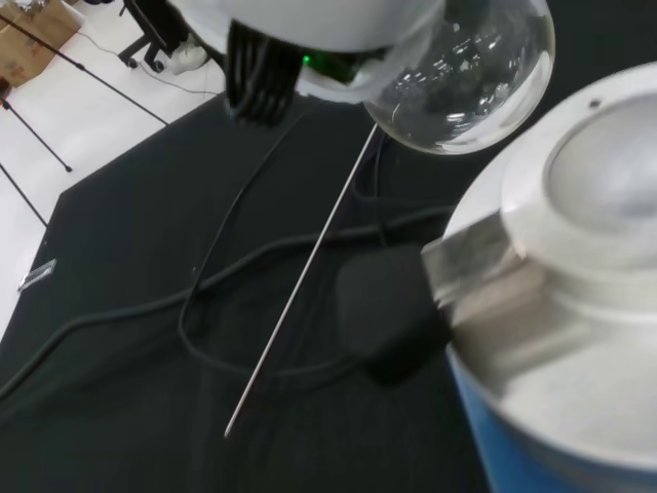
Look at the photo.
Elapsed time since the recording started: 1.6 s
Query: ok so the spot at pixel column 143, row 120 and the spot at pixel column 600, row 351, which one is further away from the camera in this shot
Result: the spot at pixel column 143, row 120
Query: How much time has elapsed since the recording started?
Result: 1.6 seconds have elapsed since the recording started.
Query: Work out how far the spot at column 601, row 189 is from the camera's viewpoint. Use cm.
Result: 17.7 centimeters
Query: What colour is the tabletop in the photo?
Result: Black
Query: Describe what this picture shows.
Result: A thin metal rod extends over a table with cables on it, with a round clear glass vessel near the top and a lidded container on the right.
